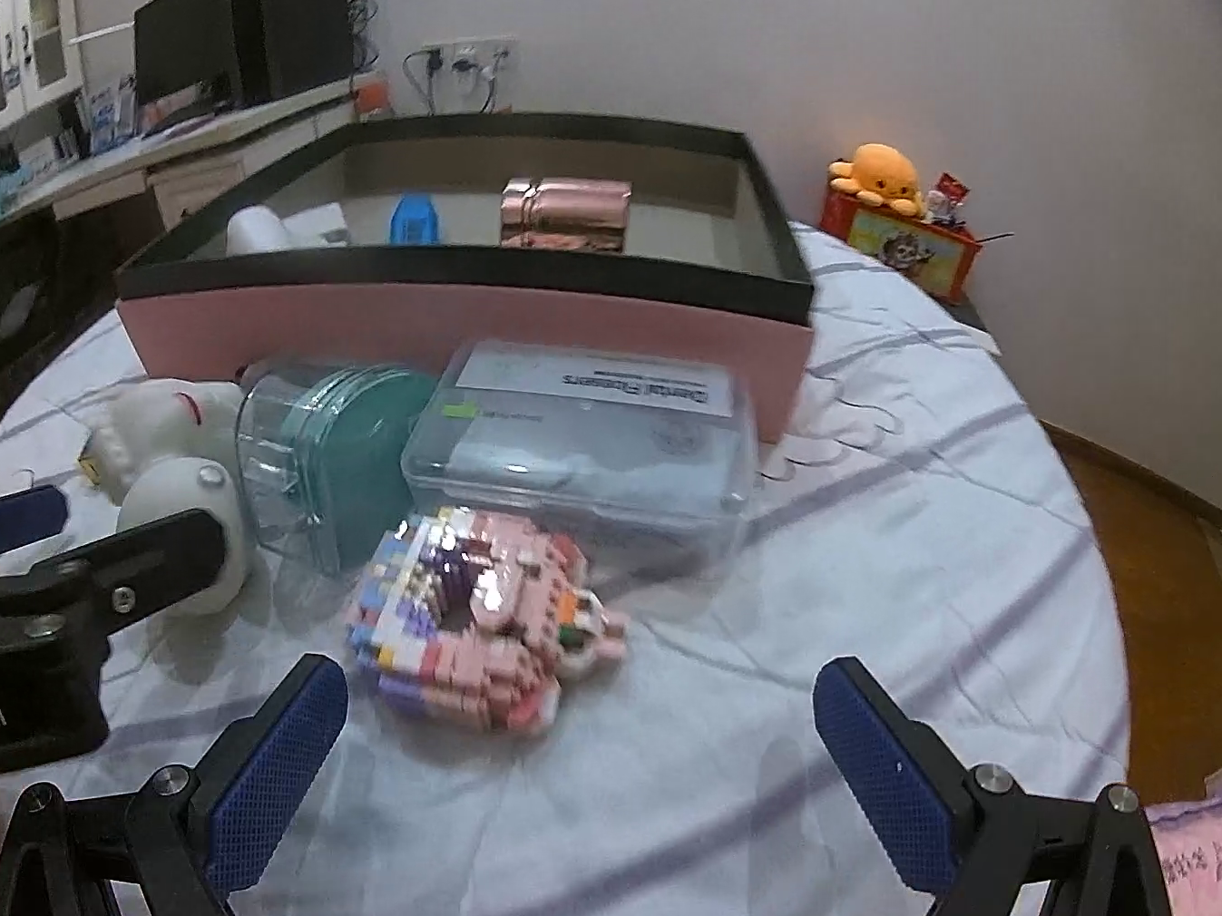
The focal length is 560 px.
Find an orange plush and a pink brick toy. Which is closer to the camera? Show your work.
Orange plush: pixel (882, 174), depth ≈ 81.4 cm
Pink brick toy: pixel (474, 612), depth ≈ 11.4 cm
Depths: 11.4 < 81.4
Closer to the camera: pink brick toy
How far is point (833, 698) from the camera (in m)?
0.098
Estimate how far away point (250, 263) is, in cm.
15.9
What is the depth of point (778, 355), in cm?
15.7
